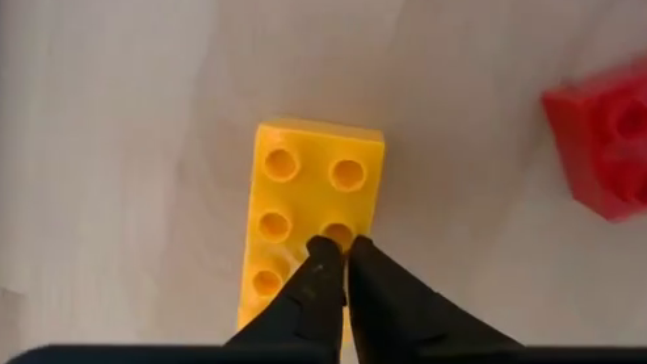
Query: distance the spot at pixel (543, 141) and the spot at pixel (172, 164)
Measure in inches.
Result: 4.0 inches.
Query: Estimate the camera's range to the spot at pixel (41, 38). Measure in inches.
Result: 4.4 inches.
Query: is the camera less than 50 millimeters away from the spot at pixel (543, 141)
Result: No.
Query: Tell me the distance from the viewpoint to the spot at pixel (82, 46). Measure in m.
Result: 0.113 meters.
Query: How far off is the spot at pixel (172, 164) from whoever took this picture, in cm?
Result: 12.1 centimeters.
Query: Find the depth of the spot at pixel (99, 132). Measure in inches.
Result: 4.7 inches.
